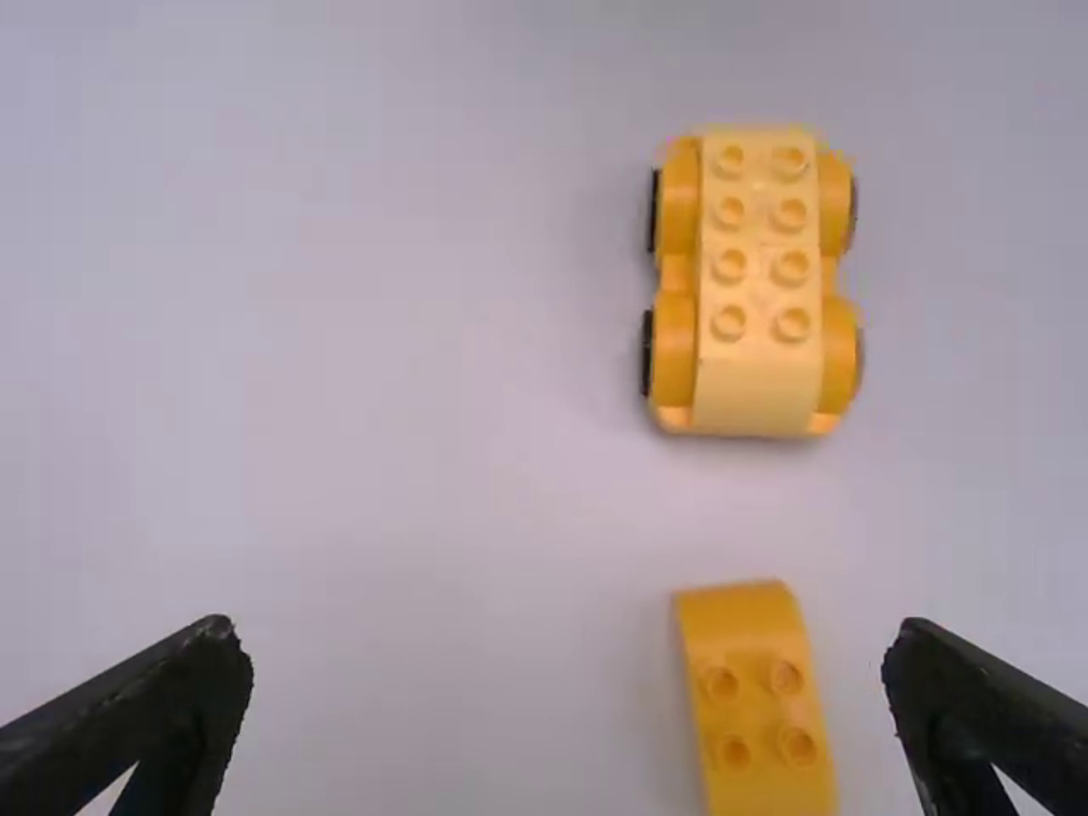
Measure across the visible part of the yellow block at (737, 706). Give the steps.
Actual span ≈ 3.2 cm
Endpoints: (692, 714), (816, 693)
Span in pixels = √((816 - 692)² + (714 - 693)²) = 126 px
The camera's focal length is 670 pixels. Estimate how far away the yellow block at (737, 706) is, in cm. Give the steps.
Depth = focal length × actual span / span in pixels = 670 × 3.2 / 126 = 17.0 cm
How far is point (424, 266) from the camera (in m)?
0.232
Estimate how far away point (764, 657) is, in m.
0.171
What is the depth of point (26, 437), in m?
0.230
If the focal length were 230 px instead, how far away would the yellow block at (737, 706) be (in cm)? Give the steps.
Depth = focal length × actual span / span in pixels = 230 × 3.2 / 126 = 5.8 cm
